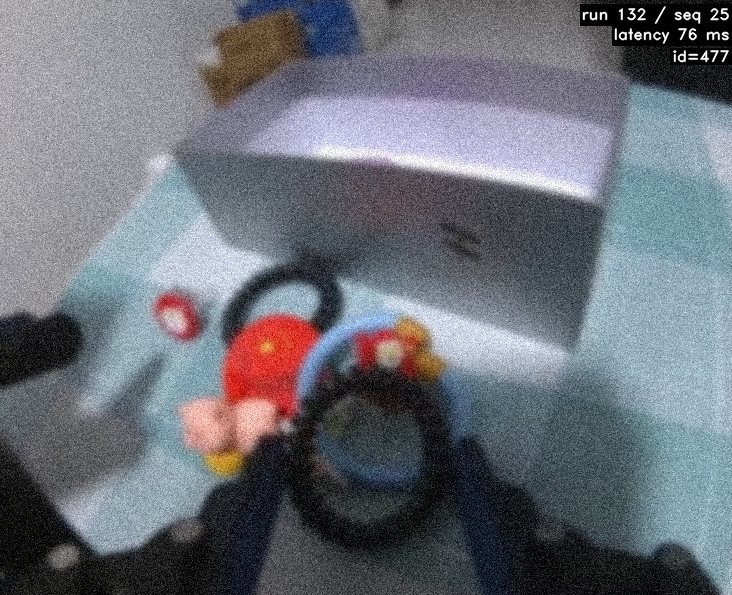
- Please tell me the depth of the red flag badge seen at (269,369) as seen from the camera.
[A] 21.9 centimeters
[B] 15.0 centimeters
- [B]
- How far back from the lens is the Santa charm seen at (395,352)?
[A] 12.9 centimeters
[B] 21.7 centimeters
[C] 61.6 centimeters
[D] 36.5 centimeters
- [A]
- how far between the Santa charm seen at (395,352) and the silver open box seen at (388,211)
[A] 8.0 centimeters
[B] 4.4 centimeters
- [B]
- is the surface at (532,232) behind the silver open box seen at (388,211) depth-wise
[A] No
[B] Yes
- [A]
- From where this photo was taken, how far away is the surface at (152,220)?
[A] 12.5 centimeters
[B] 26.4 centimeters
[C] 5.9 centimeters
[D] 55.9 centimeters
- [B]
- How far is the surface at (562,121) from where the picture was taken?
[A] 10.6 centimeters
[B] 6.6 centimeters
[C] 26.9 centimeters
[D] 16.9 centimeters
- [D]
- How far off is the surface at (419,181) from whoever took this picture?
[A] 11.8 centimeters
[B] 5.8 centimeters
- [A]
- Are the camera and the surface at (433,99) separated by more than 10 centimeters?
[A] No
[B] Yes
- [B]
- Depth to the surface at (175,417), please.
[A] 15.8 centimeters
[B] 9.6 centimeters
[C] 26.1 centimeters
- [A]
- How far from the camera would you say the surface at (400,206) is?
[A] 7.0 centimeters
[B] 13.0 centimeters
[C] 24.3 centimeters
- [B]
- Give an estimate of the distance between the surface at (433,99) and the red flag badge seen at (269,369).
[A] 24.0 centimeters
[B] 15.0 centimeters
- [B]
